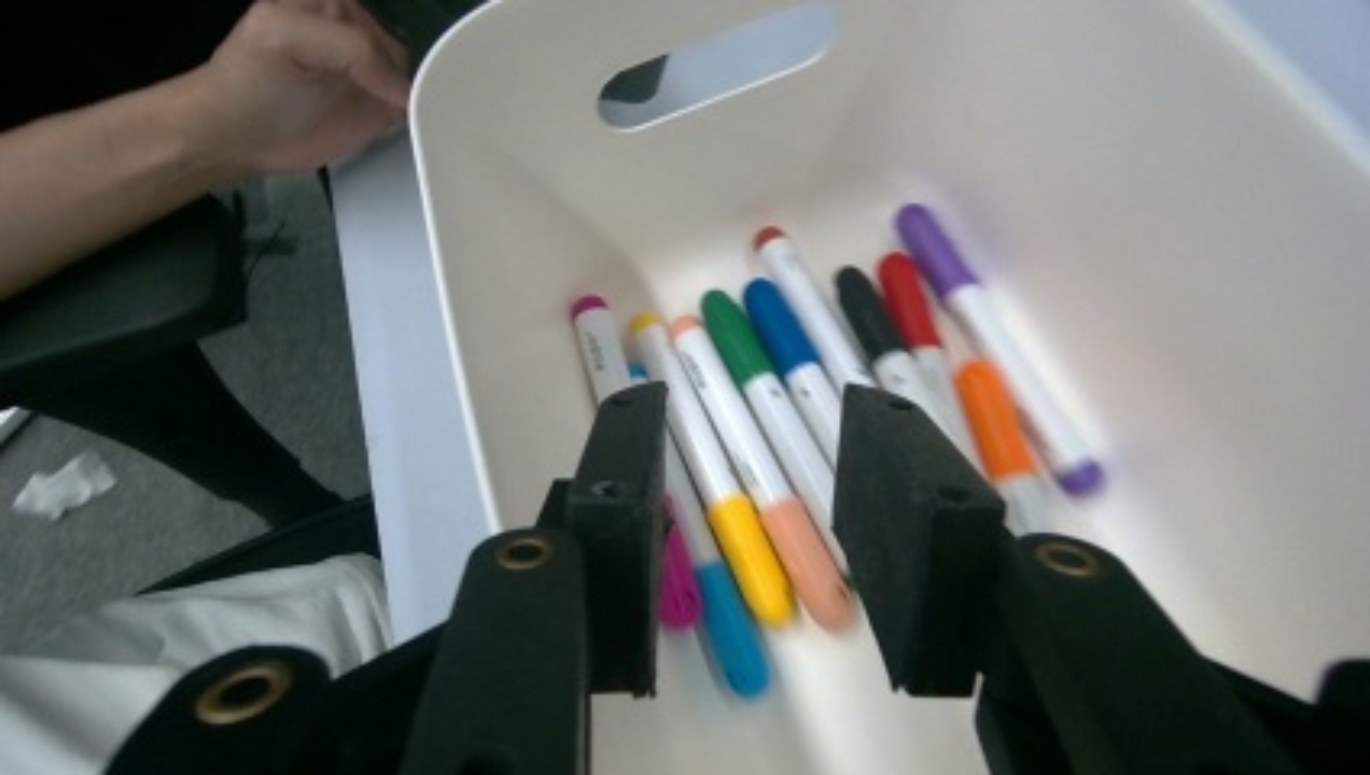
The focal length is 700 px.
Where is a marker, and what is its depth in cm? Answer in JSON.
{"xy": [1077, 473], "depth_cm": 24.2}
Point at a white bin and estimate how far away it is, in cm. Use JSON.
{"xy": [1138, 185], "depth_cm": 20.0}
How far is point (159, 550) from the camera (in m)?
1.051
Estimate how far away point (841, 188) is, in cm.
29.3
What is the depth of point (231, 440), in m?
0.462
